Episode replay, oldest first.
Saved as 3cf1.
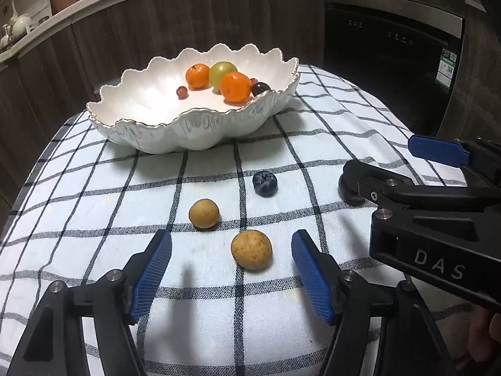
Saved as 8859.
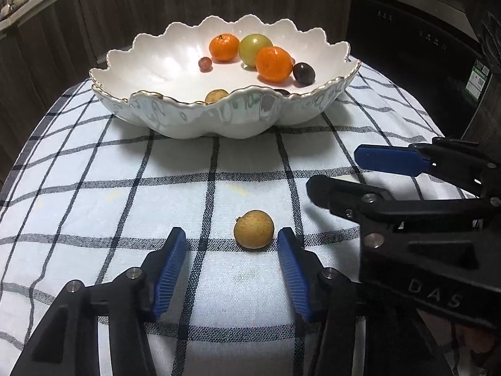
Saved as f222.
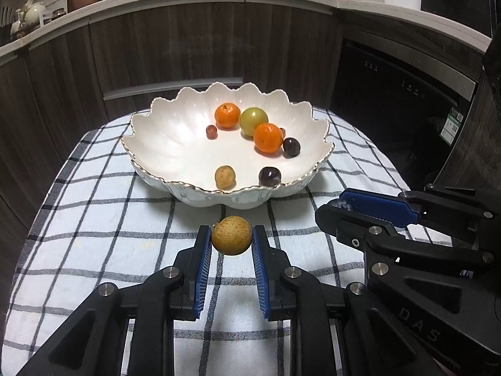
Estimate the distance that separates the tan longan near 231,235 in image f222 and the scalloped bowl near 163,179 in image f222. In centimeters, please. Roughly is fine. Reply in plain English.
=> About 12 centimeters, straight-line.
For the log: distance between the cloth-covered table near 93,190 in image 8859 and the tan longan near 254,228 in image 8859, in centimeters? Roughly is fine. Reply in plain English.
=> Somewhere around 14 centimeters.
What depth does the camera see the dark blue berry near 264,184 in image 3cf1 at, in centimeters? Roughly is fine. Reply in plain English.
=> Roughly 18 centimeters.
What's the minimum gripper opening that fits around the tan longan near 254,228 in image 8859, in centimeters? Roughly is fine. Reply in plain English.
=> About 2 centimeters.
